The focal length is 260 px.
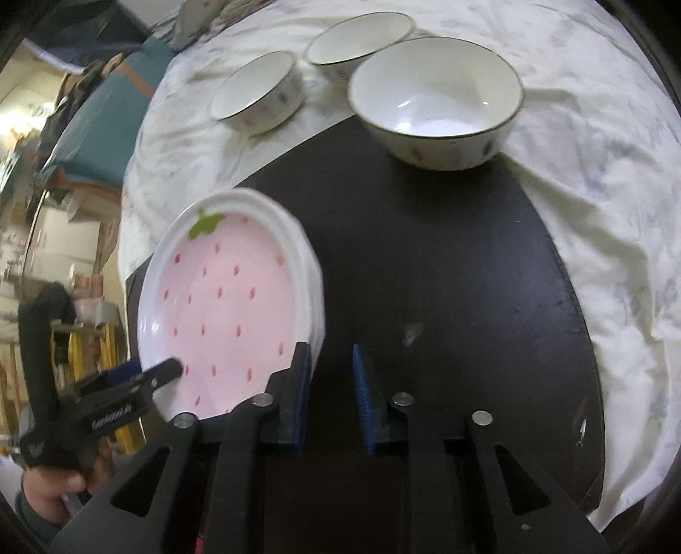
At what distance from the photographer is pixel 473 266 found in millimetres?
144

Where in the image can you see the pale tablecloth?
(596, 171)

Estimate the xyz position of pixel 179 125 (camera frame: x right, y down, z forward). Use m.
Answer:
(-0.268, -0.281, 0.350)

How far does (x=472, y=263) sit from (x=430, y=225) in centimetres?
3.7

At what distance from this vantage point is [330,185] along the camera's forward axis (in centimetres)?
20.0

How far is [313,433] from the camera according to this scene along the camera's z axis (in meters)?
0.168

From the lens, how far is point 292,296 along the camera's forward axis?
160 mm

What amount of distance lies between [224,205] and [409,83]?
0.573 feet

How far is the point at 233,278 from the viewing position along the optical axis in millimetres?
192

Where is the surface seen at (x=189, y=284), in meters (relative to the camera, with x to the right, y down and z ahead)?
(-0.129, 0.000, 0.217)

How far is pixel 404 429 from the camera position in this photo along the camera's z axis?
0.066 meters

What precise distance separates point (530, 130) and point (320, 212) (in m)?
0.182

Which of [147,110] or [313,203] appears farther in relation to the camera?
[147,110]

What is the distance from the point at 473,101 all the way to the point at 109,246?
2.519 meters

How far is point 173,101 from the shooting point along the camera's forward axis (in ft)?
1.327

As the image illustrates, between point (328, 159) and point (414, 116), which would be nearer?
point (414, 116)

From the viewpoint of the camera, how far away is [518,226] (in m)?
0.134
